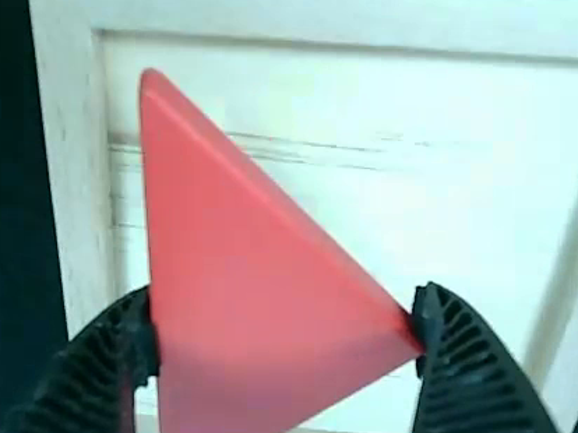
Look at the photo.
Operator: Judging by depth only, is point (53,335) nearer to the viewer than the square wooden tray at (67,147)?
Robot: No.
